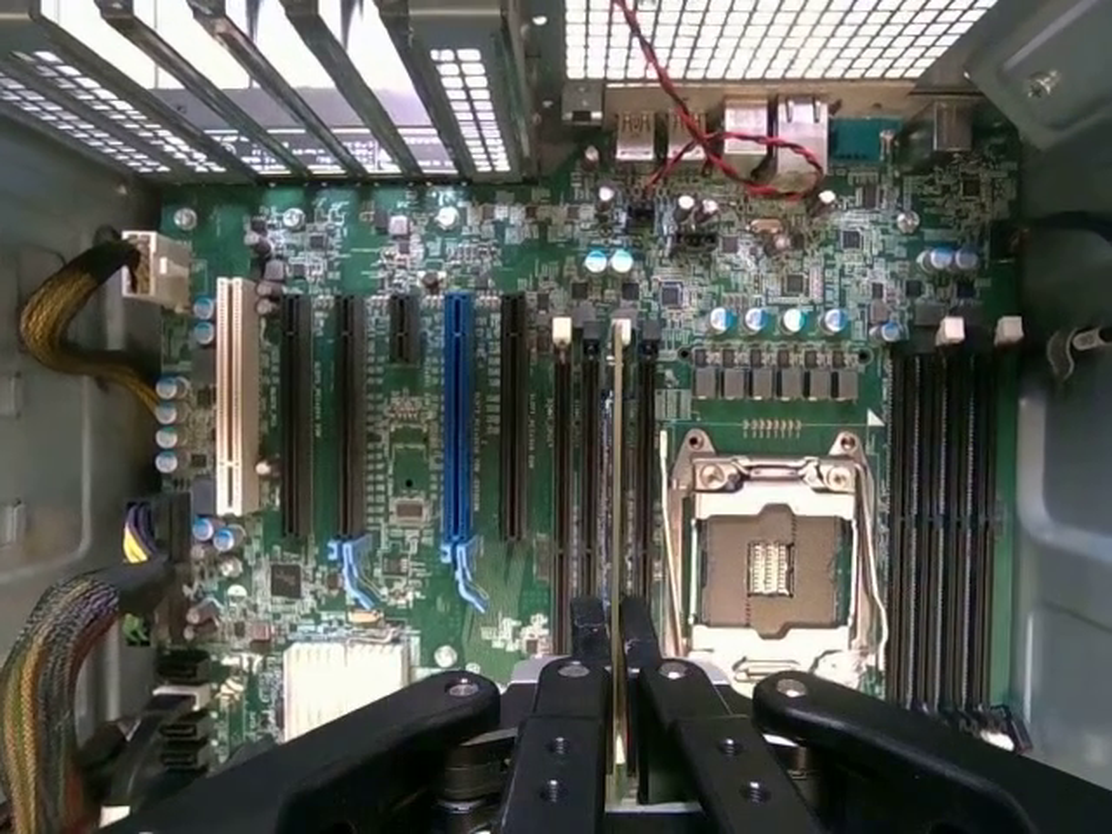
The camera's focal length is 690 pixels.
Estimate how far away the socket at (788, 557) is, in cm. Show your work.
Real span ≈ 6.0 cm
Opposite edges: (698, 567), (862, 550)
Span in the image = √((862 − 698)² + (567 − 550)²) = 165 px
Distance = focal length × real span ÷ span in the image = 690 × 6.0 ÷ 165 = 25.1 cm
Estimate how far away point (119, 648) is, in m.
0.248
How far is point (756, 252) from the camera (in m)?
0.252
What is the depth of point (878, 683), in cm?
25.2
